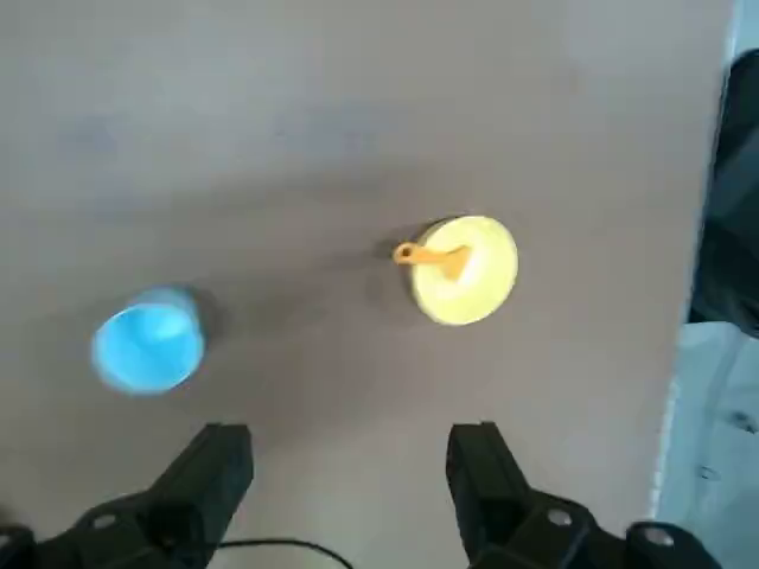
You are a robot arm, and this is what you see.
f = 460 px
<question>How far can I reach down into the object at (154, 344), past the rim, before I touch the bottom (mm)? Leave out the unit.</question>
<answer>78</answer>
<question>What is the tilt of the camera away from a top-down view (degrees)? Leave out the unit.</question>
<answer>25</answer>
